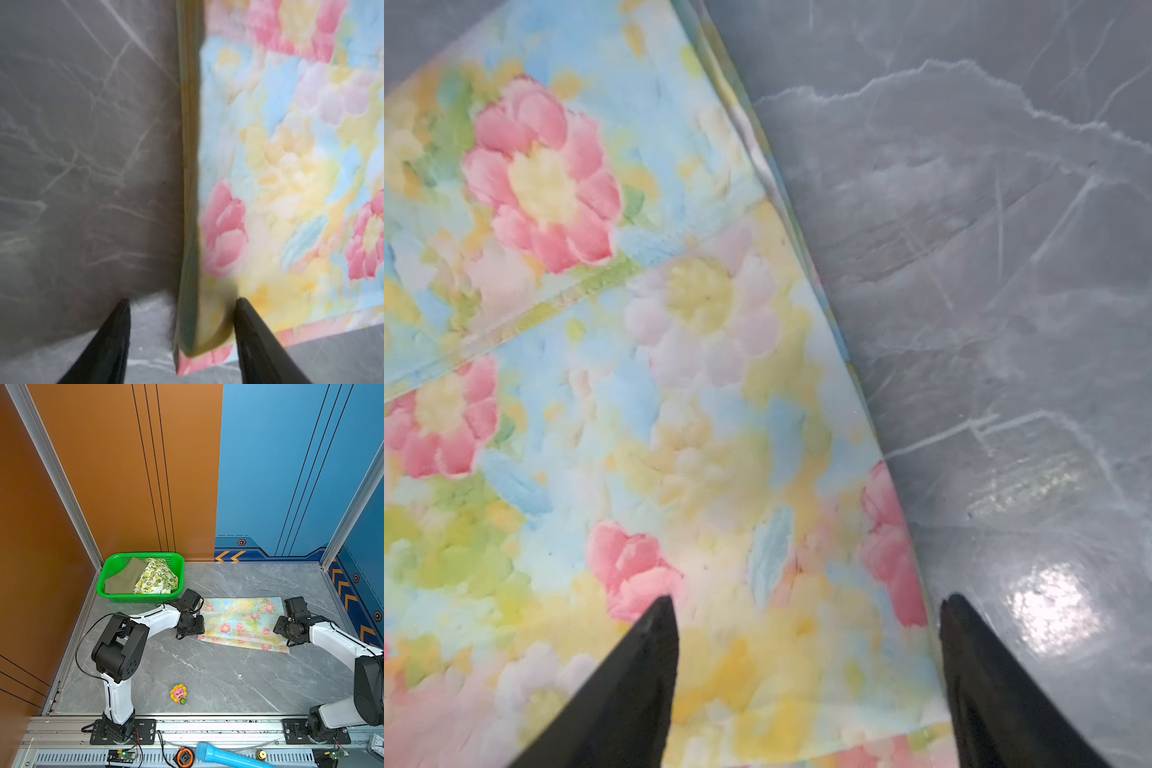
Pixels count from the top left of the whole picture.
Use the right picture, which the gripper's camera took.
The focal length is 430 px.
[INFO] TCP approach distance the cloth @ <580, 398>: 5.9 cm.
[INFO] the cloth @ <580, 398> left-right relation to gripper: Left.
